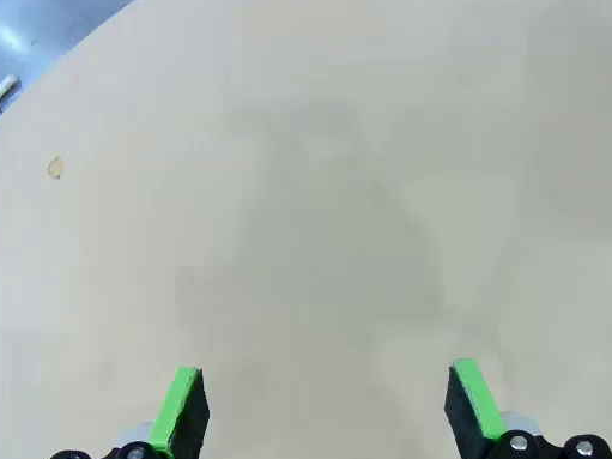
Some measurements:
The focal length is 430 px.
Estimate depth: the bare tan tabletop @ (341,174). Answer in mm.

Around 263 millimeters

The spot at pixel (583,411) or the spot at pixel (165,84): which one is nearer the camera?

The spot at pixel (583,411)

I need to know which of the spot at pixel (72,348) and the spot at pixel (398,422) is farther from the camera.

The spot at pixel (72,348)

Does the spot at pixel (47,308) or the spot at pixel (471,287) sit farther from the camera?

The spot at pixel (47,308)

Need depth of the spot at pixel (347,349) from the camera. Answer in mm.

Around 245 millimeters

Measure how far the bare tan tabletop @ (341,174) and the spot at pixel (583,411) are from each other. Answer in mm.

Around 215 millimeters

